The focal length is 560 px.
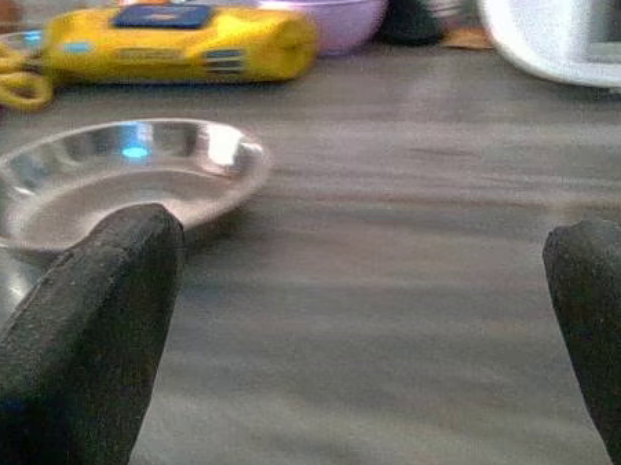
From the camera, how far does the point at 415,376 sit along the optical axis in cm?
20.4

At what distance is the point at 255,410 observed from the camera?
193 millimetres

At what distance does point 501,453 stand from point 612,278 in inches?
4.45

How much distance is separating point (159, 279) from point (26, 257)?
18.5 cm

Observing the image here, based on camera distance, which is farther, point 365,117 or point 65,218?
point 365,117

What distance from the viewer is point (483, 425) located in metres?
0.184

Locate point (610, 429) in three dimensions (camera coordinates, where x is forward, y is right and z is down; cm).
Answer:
(8.4, 4.4, 2.9)

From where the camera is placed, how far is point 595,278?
0.085 metres

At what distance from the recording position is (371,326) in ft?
0.745

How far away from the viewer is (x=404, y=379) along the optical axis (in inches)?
7.98

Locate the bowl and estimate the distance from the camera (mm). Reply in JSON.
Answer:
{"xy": [98, 180], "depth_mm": 327}

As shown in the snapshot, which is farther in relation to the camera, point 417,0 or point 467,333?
point 417,0

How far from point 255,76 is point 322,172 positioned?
191mm

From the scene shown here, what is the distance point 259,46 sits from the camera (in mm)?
477

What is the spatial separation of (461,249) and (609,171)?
13.9cm

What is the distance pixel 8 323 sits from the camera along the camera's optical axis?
0.211ft

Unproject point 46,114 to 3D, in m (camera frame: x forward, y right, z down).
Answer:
(0.479, -0.230, -0.102)

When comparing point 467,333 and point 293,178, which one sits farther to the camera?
point 293,178
